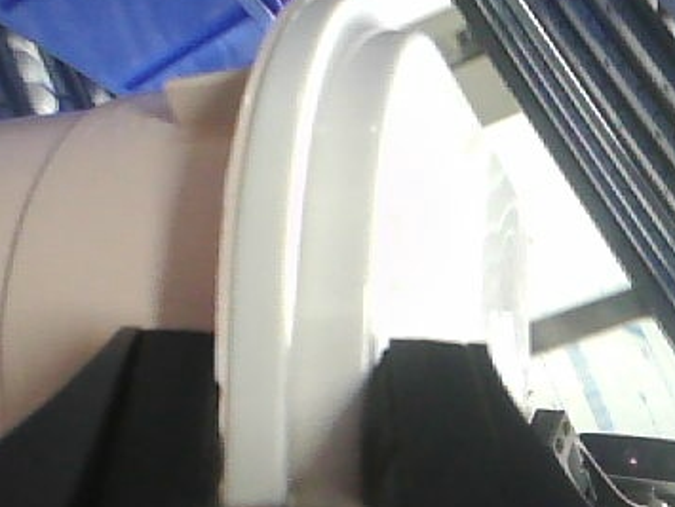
1. Is the surface at x=375, y=422 or is the surface at x=16, y=242 the farther one from the camera?
the surface at x=16, y=242
2. the depth at the surface at x=96, y=371?
approx. 103 millimeters
3. What is the distance between the camera and the surface at x=314, y=59?
approx. 116 millimeters
